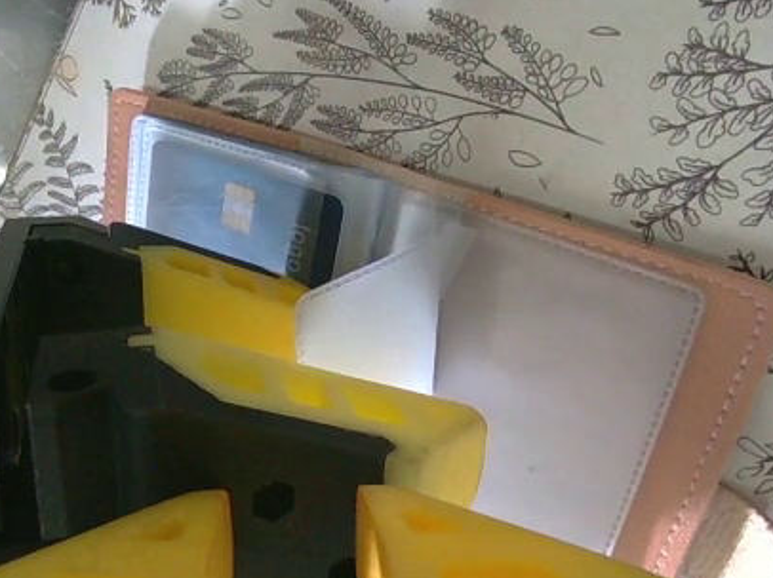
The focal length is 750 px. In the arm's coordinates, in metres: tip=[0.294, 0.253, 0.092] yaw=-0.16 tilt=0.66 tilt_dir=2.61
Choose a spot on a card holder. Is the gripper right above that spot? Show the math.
Card holder: at (566, 356)
Going straight down, the gripper lands at: (294, 523)
Offset right in the image ≈ 0.011 m
Offset up in the image ≈ 0.000 m
Image right, in the arm's axes = (cos(yaw), sin(yaw)) = (cos(-0.16), sin(-0.16)) = (0.987, -0.159)
Image up, in the arm's axes = (-sin(yaw), cos(yaw)) = (0.159, 0.987)
Move = offset right × image right + offset up × image up = 0.011 × (0.987, -0.159) + 0.000 × (0.159, 0.987) = (0.011, -0.002) m
Goal = tip + move = (0.294, 0.253) + (0.011, -0.002) = (0.305, 0.251) m
Length of the move = √(0.011² + (-0.002)²) = 0.011 m
Lined up (within 0.02 m)? 0.011 < 0.02, so yes
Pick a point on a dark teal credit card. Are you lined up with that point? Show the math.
Dark teal credit card: at (223, 213)
Going straight down, the gripper lands at: (294, 523)
Offset right in the image ≈ -0.074 m
Offset up in the image ≈ 0.021 m
Image right, in the arm's axes = (cos(yaw), sin(yaw)) = (cos(-0.16), sin(-0.16)) = (0.987, -0.159)
Image up, in the arm's axes = (-sin(yaw), cos(yaw)) = (0.159, 0.987)
Move = offset right × image right + offset up × image up = -0.074 × (0.987, -0.159) + 0.021 × (0.159, 0.987) = (-0.070, 0.032) m
Goal = tip + move = (0.294, 0.253) + (-0.070, 0.032) = (0.224, 0.285) m
Length of the move = √((-0.070)² + 0.032²) = 0.077 m
Lined up (within 0.02 m)? 0.077 ≥ 0.02, so no
